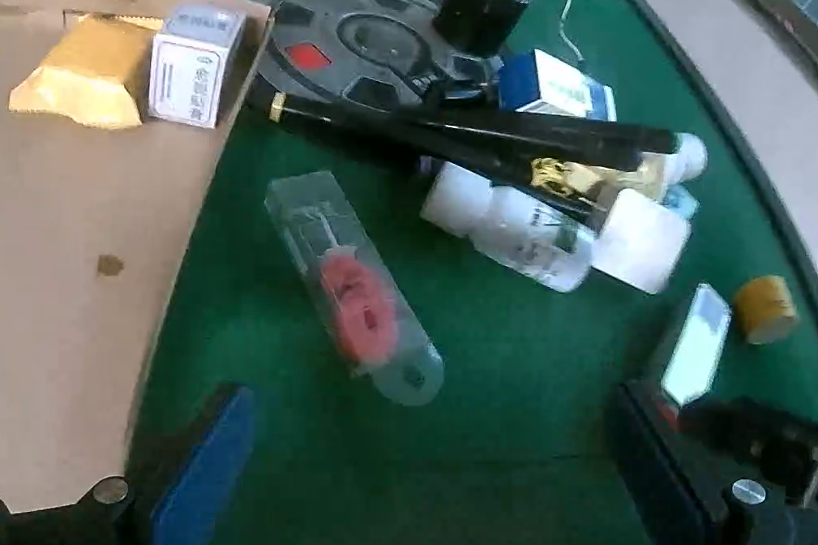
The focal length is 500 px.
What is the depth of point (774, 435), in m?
0.134
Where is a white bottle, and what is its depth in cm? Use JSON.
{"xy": [514, 229], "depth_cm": 20.6}
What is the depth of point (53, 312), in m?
0.135
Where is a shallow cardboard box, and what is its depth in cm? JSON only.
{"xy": [64, 236], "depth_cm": 15.1}
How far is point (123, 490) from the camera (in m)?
0.064
